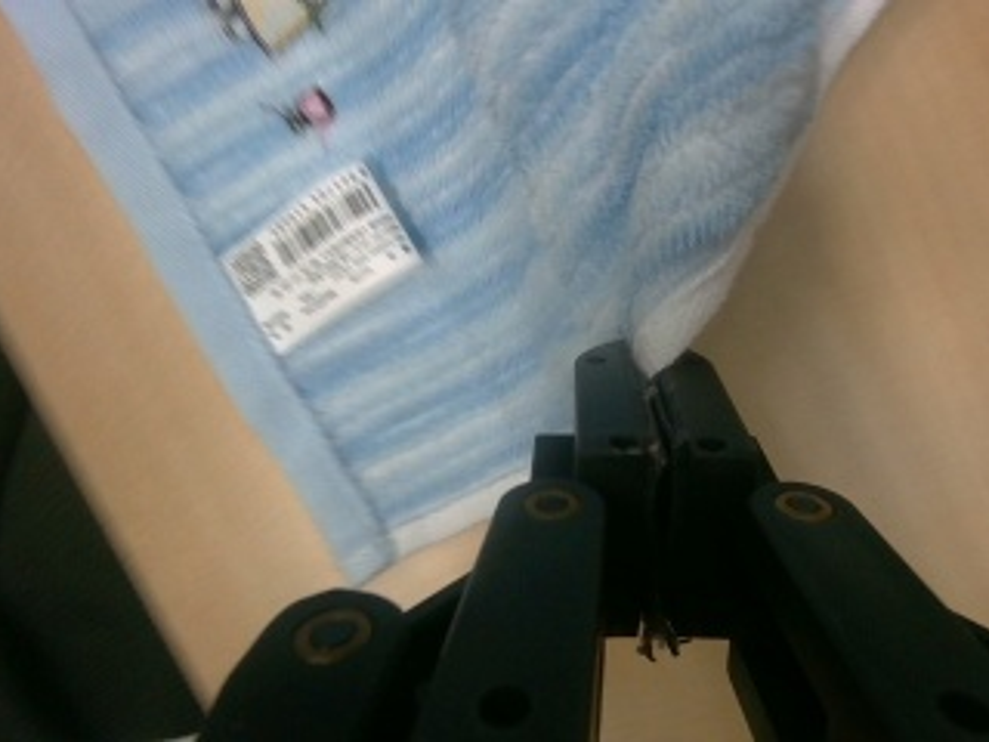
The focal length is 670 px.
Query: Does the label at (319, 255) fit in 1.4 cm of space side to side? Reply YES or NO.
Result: NO.
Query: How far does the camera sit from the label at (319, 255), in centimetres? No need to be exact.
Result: Its depth is about 16 cm.
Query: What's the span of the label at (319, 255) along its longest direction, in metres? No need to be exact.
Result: Roughly 0.04 m at its longest.
